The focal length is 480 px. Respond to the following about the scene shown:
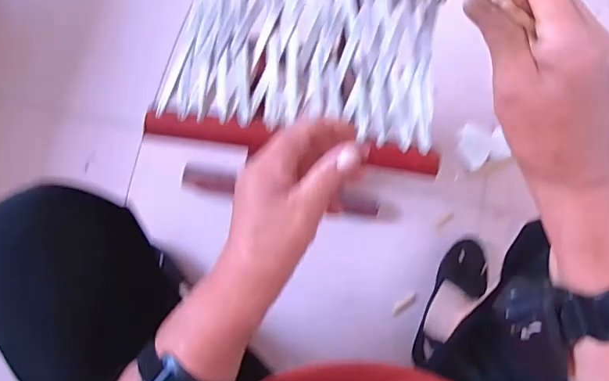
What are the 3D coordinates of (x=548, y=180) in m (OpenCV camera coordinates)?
(0.126, -0.007, 0.228)

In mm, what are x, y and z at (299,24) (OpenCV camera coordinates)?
(-13, -189, 533)

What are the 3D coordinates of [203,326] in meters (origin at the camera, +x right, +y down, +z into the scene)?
(-0.067, 0.084, 0.294)

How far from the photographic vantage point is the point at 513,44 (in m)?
0.215

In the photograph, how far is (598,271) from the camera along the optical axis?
0.753ft

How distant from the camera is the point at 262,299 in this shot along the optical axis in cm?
30.3

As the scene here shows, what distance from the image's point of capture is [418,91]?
51.8 cm

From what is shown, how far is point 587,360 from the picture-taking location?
25.2cm

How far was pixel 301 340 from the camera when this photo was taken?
2.629 feet

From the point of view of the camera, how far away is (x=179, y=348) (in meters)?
0.294

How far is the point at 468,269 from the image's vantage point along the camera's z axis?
75.5 centimetres

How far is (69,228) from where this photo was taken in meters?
2.093
